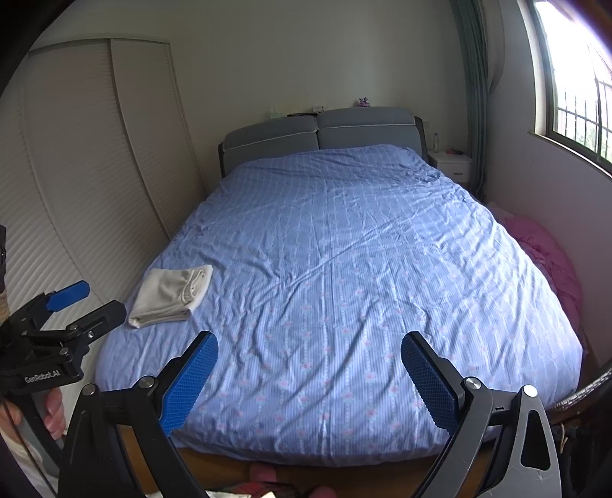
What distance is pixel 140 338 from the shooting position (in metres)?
0.66

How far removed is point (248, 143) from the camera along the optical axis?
1911mm

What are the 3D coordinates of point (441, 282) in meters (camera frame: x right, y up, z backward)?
(0.404, -0.059, -0.637)

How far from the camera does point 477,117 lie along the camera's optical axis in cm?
139.1

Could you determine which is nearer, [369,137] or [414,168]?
[414,168]

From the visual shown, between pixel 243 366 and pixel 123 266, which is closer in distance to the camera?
pixel 243 366

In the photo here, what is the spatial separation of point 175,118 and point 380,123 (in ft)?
6.71

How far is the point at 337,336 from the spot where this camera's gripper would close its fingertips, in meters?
0.48

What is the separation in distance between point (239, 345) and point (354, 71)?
7.713 feet

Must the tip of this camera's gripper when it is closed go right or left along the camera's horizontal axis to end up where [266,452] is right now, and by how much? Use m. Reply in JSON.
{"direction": "left", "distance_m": 0.107}

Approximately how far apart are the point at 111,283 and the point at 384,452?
175.5 cm

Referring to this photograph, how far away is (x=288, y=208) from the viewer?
1.16 meters

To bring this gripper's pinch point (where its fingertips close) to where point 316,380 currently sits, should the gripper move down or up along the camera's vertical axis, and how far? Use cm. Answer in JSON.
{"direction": "down", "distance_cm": 23.2}

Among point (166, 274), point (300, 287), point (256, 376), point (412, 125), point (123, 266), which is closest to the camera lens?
point (256, 376)

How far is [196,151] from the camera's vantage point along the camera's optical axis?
2.22m

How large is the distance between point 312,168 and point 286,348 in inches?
51.64

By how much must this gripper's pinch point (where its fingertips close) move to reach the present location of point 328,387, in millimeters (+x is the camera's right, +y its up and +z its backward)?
(42, -244, -349)

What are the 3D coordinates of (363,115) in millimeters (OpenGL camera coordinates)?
(474, 1288, -1731)

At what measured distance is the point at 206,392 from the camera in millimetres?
503

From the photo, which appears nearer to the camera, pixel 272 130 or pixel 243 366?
pixel 243 366

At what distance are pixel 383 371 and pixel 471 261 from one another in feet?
1.64

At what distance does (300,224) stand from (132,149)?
1609mm

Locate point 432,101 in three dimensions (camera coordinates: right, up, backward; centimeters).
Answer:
(121.5, 159.9, -168.9)

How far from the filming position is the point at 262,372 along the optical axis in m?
0.53

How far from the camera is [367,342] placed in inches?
21.53

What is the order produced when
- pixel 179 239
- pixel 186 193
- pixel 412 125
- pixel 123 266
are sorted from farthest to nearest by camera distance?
1. pixel 186 193
2. pixel 412 125
3. pixel 123 266
4. pixel 179 239

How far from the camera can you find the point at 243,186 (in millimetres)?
1566
